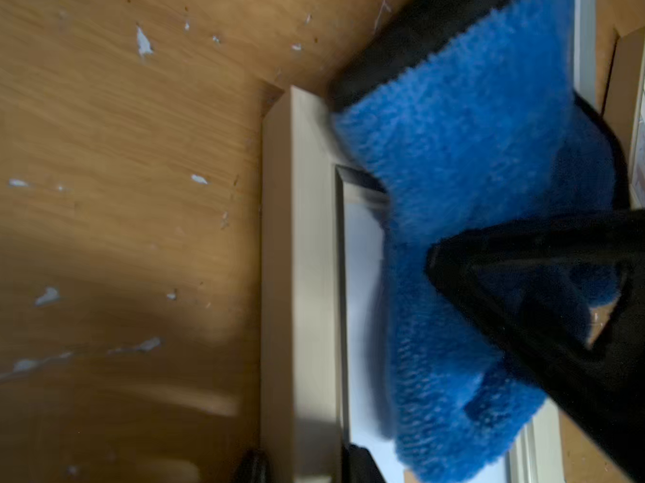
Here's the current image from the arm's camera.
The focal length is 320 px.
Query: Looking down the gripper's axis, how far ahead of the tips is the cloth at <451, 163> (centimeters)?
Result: 4.0 centimeters along the approach axis.
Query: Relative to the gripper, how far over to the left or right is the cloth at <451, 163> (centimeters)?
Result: 4.8 centimeters to the right.
